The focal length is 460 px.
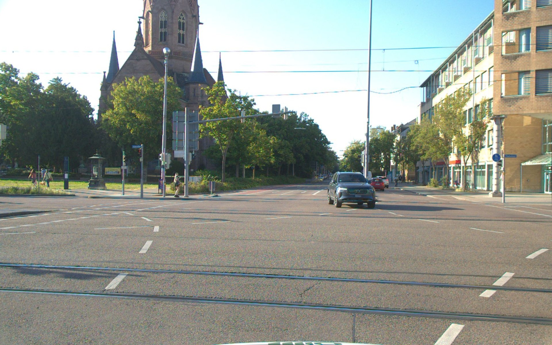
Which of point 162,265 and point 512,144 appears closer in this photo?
point 162,265

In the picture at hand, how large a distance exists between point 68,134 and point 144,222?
63.8m

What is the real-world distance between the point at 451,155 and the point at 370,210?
184 feet

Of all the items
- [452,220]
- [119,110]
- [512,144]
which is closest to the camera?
[452,220]

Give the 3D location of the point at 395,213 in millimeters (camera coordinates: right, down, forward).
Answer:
(4873, 1775, 19712)

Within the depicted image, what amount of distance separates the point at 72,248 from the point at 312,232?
5.72 meters

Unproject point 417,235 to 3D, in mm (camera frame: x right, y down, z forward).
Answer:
(3413, 1574, 11580)

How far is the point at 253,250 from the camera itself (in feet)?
29.7

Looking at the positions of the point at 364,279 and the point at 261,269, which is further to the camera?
the point at 261,269

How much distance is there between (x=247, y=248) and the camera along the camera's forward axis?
9.17m

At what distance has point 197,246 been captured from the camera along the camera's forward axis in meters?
9.42

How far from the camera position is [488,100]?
160ft

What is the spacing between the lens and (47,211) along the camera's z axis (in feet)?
58.2

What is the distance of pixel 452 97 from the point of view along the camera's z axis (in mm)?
60870

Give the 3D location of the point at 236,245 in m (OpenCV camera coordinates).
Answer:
(-0.92, 1.50, 9.70)

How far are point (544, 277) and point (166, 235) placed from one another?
7828 mm

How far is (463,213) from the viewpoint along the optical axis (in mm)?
19870

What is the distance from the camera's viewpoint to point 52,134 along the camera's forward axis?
230 feet

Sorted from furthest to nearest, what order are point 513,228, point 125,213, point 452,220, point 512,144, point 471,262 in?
1. point 512,144
2. point 125,213
3. point 452,220
4. point 513,228
5. point 471,262

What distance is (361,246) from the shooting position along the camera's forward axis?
965cm

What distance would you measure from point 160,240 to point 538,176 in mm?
49595

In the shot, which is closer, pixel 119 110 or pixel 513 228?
pixel 513 228

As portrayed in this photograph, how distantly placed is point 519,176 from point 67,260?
5100cm
